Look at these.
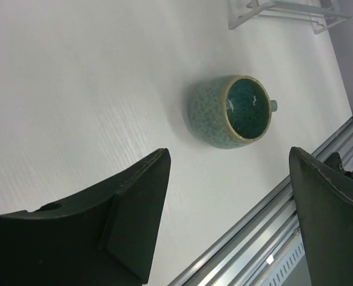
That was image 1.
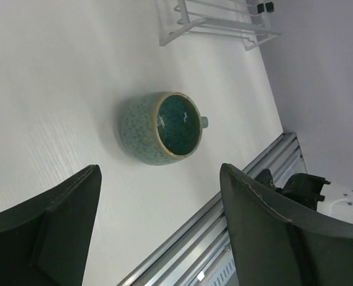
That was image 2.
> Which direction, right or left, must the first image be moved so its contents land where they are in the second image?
left
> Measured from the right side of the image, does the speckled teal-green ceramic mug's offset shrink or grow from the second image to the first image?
shrink
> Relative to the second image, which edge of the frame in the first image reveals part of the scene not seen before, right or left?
left
